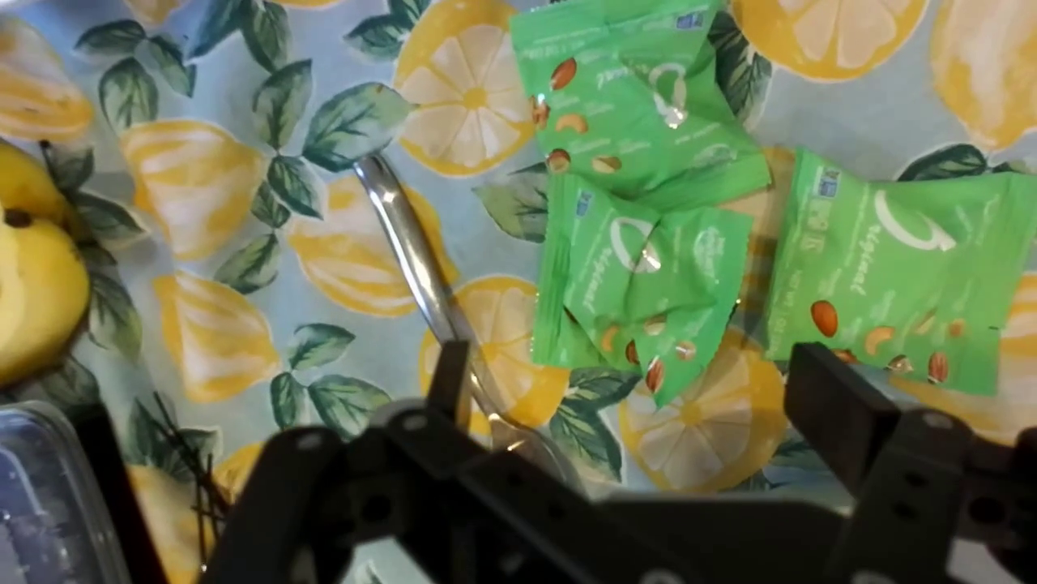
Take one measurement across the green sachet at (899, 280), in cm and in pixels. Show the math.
True size ≈ 7.3 cm
Edges: (884, 366), (917, 182)
Size in the image = √((917 - 884)² + (366 - 182)²) = 187 px
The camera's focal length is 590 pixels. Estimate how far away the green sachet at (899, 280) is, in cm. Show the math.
Depth = focal length × true size / size in the image = 590 × 7.3 / 187 = 23.0 cm
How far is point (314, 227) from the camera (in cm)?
29.3
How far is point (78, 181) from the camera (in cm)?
31.0
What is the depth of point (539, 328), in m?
0.269
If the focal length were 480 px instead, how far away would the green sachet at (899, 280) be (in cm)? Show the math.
Depth = focal length × true size / size in the image = 480 × 7.3 / 187 = 18.7 cm
